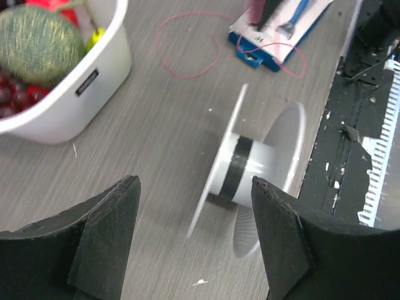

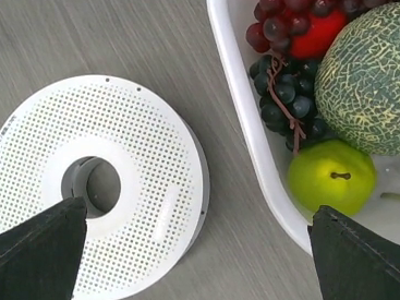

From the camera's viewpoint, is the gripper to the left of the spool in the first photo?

yes

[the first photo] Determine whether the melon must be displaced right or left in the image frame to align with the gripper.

right

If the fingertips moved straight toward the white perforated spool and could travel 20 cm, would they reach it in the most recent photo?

no

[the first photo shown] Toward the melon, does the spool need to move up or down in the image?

up

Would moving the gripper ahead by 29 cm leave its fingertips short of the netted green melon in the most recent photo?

no

